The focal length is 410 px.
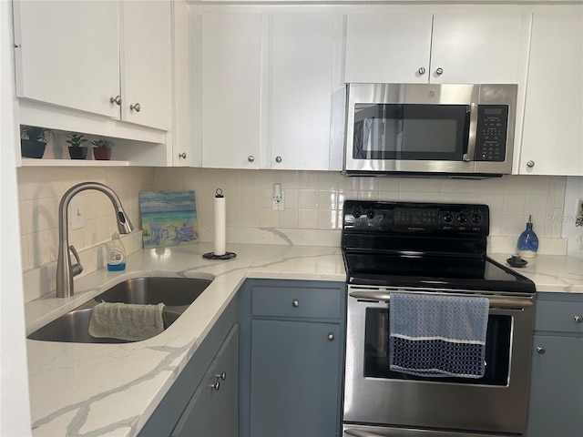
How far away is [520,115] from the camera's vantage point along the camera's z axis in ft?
6.24

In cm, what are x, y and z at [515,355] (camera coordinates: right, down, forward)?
(94, 57, 172)

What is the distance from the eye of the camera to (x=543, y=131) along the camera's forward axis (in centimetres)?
191

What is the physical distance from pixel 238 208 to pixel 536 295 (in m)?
1.53

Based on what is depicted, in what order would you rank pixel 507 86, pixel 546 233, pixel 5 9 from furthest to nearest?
1. pixel 546 233
2. pixel 507 86
3. pixel 5 9

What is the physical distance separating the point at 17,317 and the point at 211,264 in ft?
4.78

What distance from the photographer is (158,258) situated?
2.02 metres

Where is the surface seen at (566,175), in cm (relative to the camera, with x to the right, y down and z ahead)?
(129, -20, 193)

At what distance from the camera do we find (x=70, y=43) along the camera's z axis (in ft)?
3.30

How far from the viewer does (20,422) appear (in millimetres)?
457

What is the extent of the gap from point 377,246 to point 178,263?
1.05 metres

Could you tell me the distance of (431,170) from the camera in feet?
6.13

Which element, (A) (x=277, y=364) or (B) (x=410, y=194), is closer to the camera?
(A) (x=277, y=364)

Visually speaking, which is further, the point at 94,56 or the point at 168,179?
the point at 168,179

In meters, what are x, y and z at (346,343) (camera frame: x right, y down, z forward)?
(0.24, 0.54, 1.78)

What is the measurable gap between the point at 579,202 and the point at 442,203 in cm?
71

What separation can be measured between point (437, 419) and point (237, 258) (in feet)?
3.79

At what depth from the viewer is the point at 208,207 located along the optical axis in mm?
2393

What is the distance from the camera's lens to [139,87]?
1429 millimetres

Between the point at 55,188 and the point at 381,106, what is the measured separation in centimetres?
137

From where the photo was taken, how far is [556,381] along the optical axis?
1.75 m

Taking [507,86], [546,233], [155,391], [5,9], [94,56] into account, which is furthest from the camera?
[546,233]

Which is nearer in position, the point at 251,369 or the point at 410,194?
the point at 251,369
